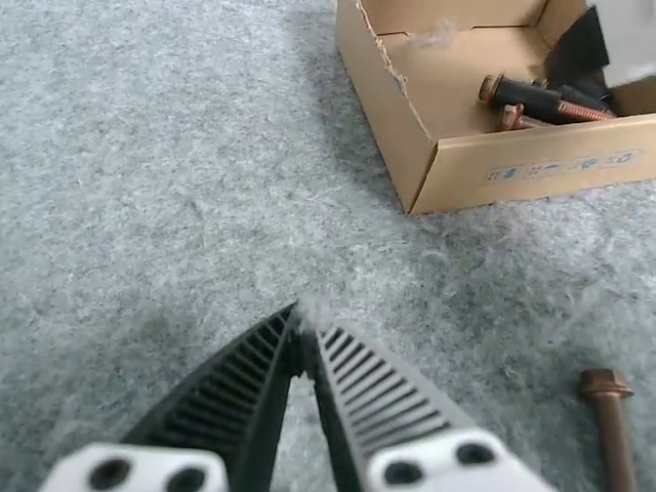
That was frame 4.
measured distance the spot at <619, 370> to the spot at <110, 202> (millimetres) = 237
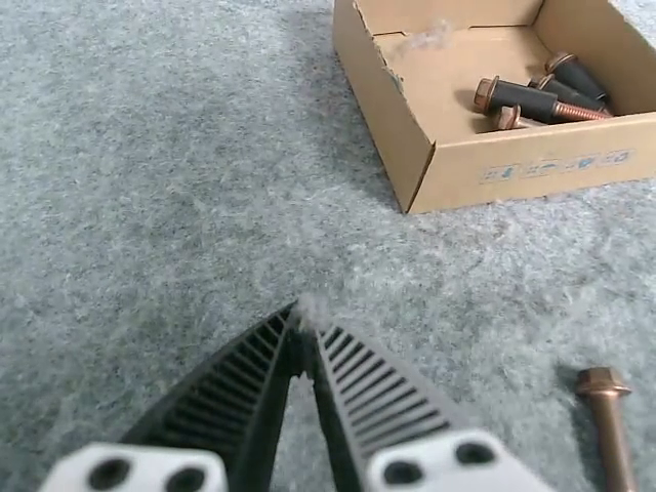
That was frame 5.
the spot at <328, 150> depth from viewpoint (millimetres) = 249
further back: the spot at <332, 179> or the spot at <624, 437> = spot at <332, 179>
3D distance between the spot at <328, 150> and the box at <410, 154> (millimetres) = 55
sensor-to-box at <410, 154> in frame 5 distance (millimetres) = 210
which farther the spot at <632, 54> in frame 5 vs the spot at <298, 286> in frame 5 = spot at <632, 54> in frame 5
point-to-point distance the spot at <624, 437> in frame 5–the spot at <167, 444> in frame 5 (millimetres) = 172
